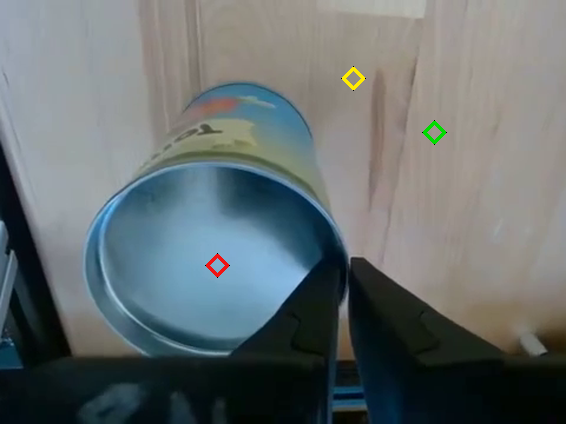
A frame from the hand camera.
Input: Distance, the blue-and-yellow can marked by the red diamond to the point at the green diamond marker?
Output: 124 mm or so.
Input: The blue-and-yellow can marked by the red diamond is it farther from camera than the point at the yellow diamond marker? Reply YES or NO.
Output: NO.
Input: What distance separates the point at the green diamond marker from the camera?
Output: Close to 179 mm.
